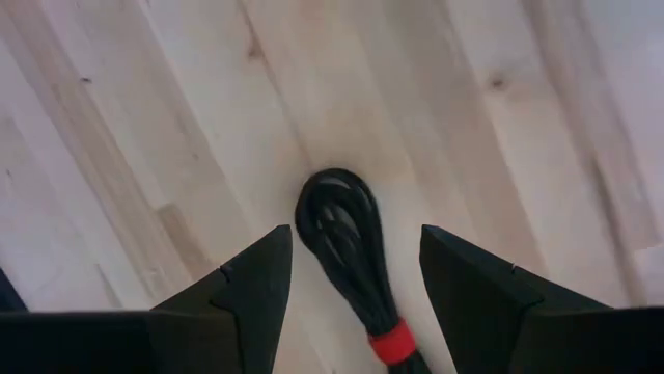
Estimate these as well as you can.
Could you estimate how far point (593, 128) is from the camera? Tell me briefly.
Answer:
Estimated at 16.5 cm.
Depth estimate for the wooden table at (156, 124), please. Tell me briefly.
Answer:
That's 17.5 cm.
